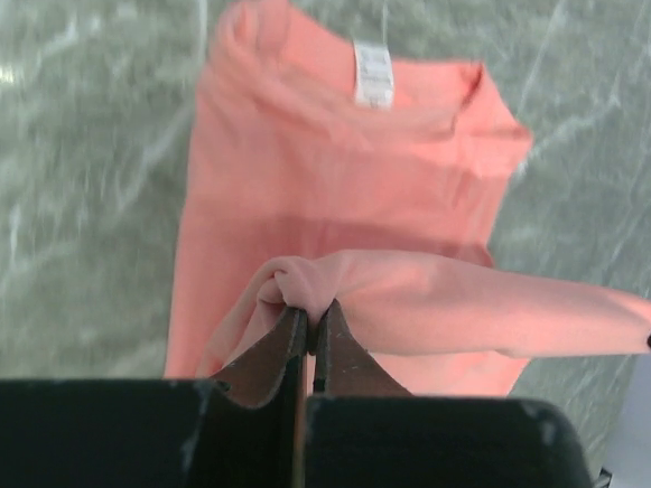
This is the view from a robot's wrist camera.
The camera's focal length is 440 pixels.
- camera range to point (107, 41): 0.192 m
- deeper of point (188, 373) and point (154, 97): Point (188, 373)
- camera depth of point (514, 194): 0.362 m
